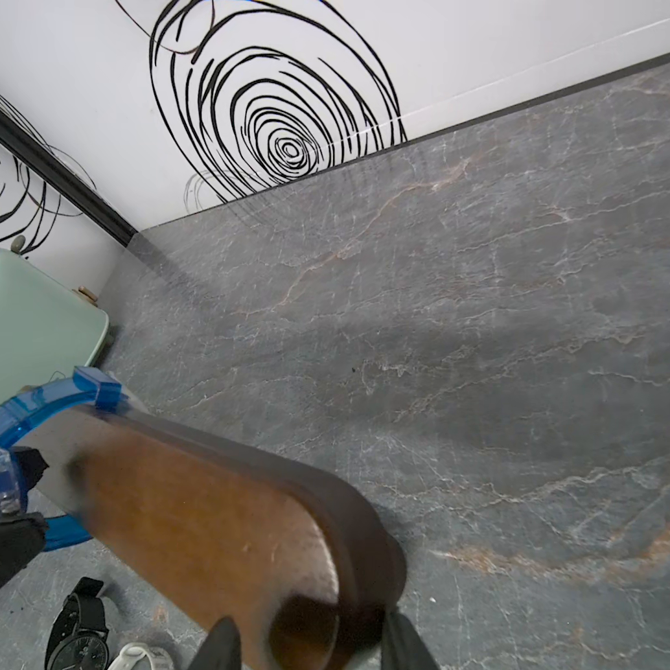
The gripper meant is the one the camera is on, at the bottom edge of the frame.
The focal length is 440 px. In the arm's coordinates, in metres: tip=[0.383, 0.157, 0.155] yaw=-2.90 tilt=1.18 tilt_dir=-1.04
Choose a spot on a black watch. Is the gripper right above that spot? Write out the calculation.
Black watch: at (74, 665)
Spot straight below the gripper: (313, 635)
Gap right in the image ~ -0.297 m
Gap up in the image ~ 0.016 m, ignoring height (the point only appears below the landing spot because of the viewpoint)
Image right, in the arm's axes = (cos(yaw), sin(yaw)) = (cos(-2.90), sin(-2.90)) = (-0.971, -0.239)
Image up, in the arm's axes = (-sin(yaw), cos(yaw)) = (0.239, -0.971)
Move = gap right * image right + gap up * image up = -0.297 * (-0.971, -0.239) + 0.016 * (0.239, -0.971) = (0.292, 0.055) m
Goal = tip + move = (0.383, 0.157) + (0.292, 0.055) = (0.675, 0.212) m
Length of the move = sqrt(0.292**2 + 0.055**2) = 0.297 m
Lined up (within 0.02 m)? 0.297 >= 0.02, so no
